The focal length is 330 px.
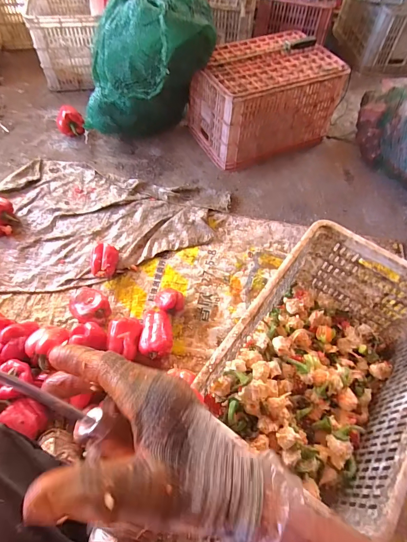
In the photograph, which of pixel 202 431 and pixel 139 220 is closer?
pixel 202 431

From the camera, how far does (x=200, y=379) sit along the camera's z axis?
0.58 meters

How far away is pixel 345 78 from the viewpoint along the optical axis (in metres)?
1.21

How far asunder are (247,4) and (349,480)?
1.83 m

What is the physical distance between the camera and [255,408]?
66.2 centimetres

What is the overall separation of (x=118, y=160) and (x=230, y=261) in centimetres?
62.7

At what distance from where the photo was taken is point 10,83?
1576 millimetres

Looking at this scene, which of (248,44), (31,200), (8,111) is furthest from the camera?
(8,111)

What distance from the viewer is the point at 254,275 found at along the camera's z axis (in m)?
1.03

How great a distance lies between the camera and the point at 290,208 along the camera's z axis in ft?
3.92

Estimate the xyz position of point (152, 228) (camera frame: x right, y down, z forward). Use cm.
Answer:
(-17.1, -14.1, 110.9)

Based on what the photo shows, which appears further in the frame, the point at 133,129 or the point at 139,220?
the point at 133,129

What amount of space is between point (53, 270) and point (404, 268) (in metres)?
0.94

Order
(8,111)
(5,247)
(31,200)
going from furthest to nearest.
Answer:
1. (8,111)
2. (31,200)
3. (5,247)

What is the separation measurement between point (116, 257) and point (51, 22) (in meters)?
1.10

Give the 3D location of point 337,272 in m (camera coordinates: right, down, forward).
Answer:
(0.346, 0.004, 0.859)

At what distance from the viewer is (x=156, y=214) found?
1.14m

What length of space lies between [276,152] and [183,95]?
0.42m

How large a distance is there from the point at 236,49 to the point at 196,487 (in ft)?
4.73

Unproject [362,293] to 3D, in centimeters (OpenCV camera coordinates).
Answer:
(40.6, 5.7, 85.1)

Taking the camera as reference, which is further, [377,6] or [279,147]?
[377,6]

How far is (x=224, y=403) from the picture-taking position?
0.69 metres

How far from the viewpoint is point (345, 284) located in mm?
867
